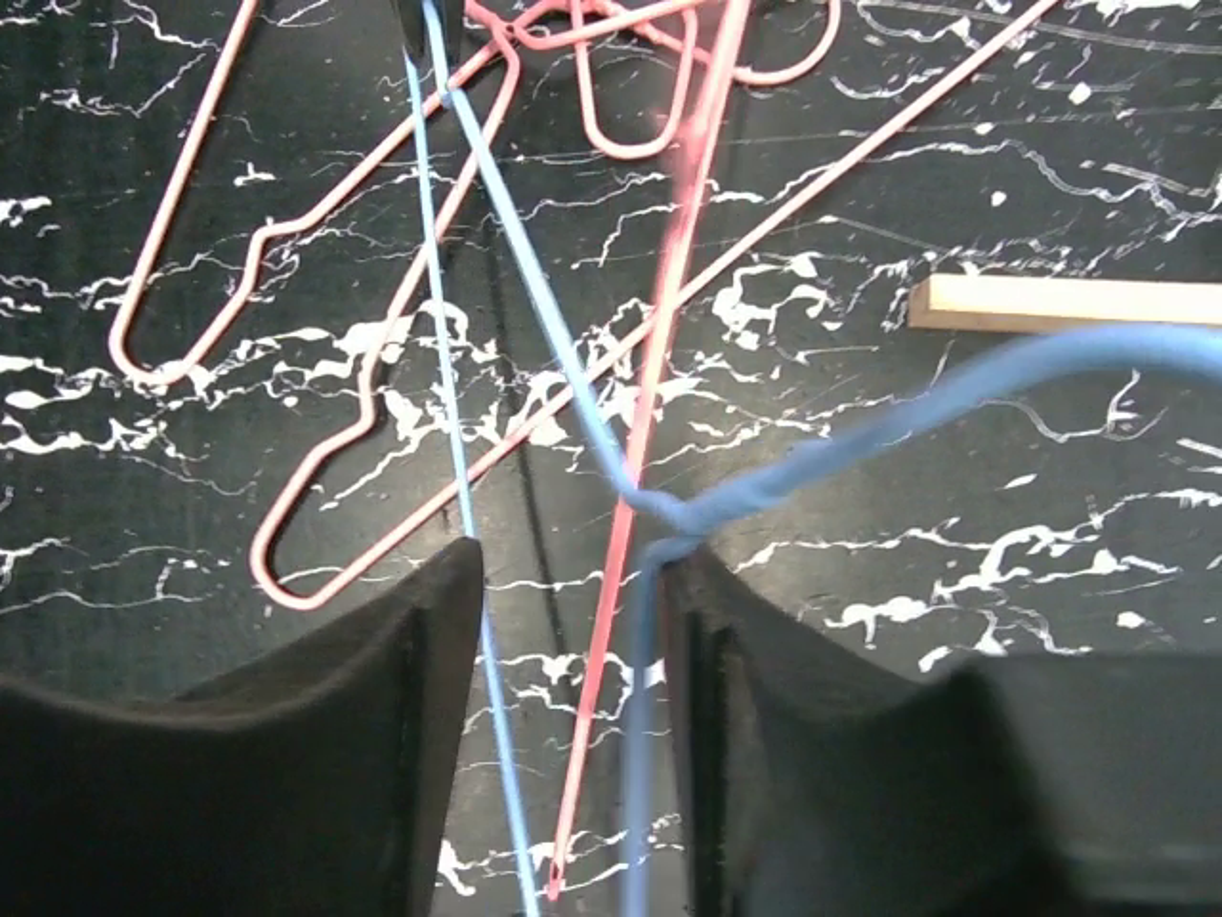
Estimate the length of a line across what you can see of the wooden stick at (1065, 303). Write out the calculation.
True size ≈ 1.5 cm
Opposite edges: (1064, 328), (1066, 280)
Apparent size = √((1066 - 1064)² + (328 - 280)²) = 48 px
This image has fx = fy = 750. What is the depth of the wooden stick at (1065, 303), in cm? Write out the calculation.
Depth = focal length × true size / apparent size = 750 × 1.5 / 48 = 23.4 cm
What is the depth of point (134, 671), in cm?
28.5
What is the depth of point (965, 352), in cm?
26.7
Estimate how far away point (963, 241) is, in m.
0.270
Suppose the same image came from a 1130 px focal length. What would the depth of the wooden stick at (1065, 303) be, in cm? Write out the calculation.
Depth = focal length × true size / apparent size = 1130 × 1.5 / 48 = 35.3 cm
